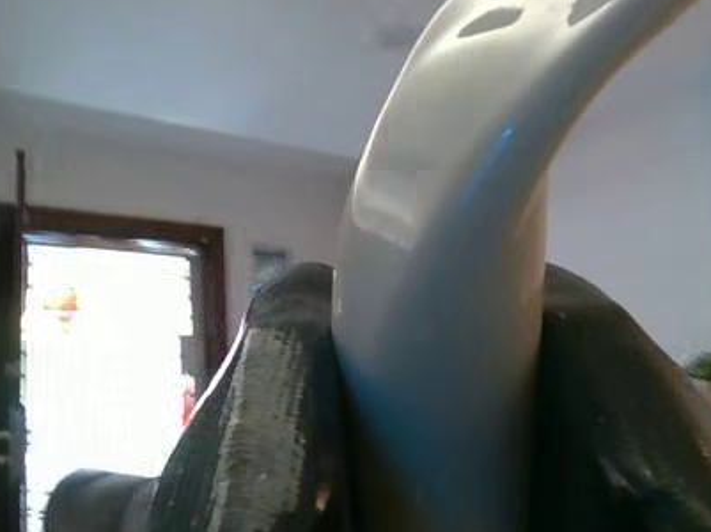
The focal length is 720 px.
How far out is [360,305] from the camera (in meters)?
0.069

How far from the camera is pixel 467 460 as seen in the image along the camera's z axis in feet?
0.230

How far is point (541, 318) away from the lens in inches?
2.65

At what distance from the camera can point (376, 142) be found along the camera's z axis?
0.248ft

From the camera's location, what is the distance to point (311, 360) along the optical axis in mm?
69

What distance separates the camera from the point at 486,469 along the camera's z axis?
0.071 m

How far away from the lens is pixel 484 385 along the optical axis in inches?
2.67

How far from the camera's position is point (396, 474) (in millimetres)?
71

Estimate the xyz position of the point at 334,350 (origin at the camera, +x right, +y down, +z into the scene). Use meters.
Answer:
(-0.002, 0.008, 0.072)

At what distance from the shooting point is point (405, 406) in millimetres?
68

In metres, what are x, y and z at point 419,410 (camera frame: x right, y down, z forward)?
(0.006, 0.014, 0.068)
